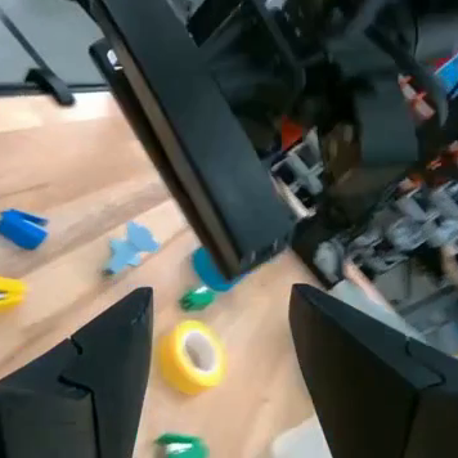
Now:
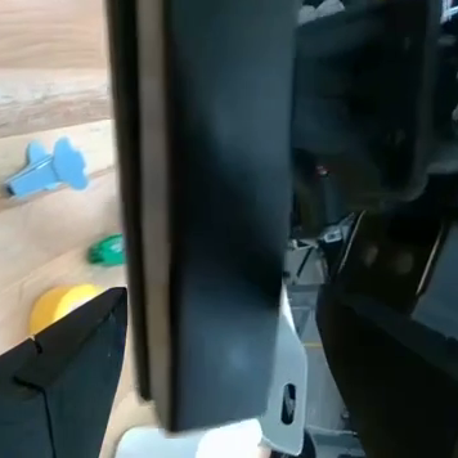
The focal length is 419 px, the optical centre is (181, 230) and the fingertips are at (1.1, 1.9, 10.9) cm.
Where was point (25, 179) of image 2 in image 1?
[115, 259]
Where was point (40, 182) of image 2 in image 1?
[126, 257]
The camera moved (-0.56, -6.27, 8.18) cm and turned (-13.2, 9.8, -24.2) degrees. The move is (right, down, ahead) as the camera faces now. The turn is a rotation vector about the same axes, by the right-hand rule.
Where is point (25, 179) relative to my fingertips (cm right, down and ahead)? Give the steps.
Same point in image 1: (115, 259)
Lens distortion: small
With the camera's turn undone = (115, 259) rotated by (13.2, -9.8, 24.2) degrees = (53, 116)
Disparity in y = 116 − 179 = -63 px
Pixels from centre = 116 − 230 = -114 px
Depth = (focal length × move down − pixels from centre × move ahead) ÷ disparity = (419 × (-6.27) − (-114) × 8.18) ÷ (-63) = (-2627.13 − (-932.52)) ÷ (-63) = -1694.61 ÷ (-63) = 26.9 cm
Right of the camera = (x − centre x) × depth ÷ focal length = (25 − 181) × 26.9 ÷ 419 = -10.0 cm
Down from the camera = (y − centre y) × depth ÷ focal length = (179 − 230) × 26.9 ÷ 419 = -3.3 cm
From the fingertips = (right, down, depth) − fingertips = (-10.0, -3.3, 26.9) − (1.1, 1.9, 10.9) = (-11.1, -5.2, 16.0) cm
Between the fingers? no
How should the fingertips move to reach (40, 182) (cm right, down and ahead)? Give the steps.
Same point in image 1: (126, 257)
Lens distortion: small
With the camera's turn undone = (126, 257) rotated by (13.2, -9.8, 24.2) degrees = (65, 119)
Disparity in y = 119 − 182 = -63 px
Pixels from centre = 119 − 230 = -111 px
Depth = (focal length × move down − pixels from centre × move ahead) ÷ disparity = (419 × (-6.27) − (-111) × 8.18) ÷ (-63) = (-2627.13 − (-907.98)) ÷ (-63) = -1719.15 ÷ (-63) = 27.3 cm
Right of the camera = (x − centre x) × depth ÷ focal length = (40 − 181) × 27.3 ÷ 419 = -9.2 cm
Down from the camera = (y − centre y) × depth ÷ focal length = (182 − 230) × 27.3 ÷ 419 = -3.1 cm
From the fingertips = (right, down, depth) − fingertips = (-9.2, -3.1, 27.3) − (1.1, 1.9, 10.9) = (-10.3, -5.0, 16.4) cm
Between the fingers? no
